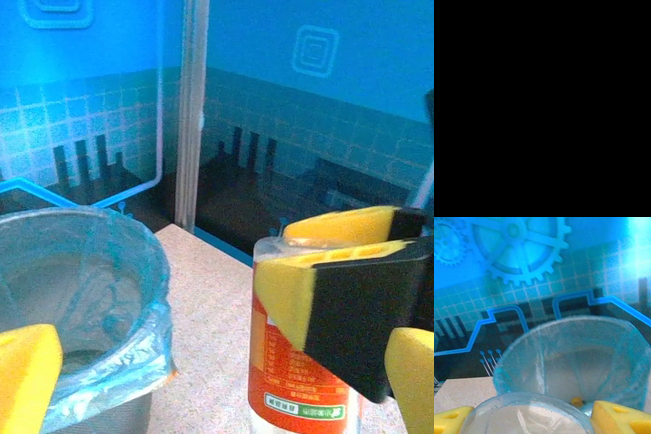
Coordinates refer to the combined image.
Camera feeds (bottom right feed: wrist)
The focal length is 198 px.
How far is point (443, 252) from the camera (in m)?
0.576
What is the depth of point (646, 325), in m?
0.563
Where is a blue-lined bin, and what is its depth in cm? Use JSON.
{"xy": [574, 353], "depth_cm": 48.6}
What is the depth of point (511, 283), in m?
0.585
